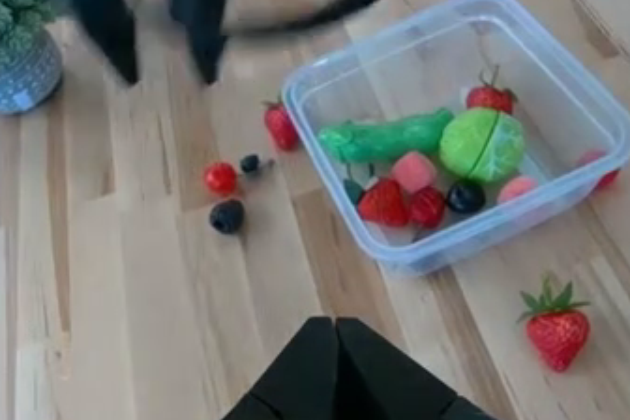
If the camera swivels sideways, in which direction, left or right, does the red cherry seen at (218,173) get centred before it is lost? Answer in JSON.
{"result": "left"}
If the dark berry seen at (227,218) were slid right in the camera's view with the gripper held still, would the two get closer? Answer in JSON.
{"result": "yes"}
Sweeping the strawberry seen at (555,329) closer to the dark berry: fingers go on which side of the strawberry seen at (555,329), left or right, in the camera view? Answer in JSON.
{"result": "right"}
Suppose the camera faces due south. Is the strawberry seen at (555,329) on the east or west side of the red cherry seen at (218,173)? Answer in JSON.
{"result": "west"}
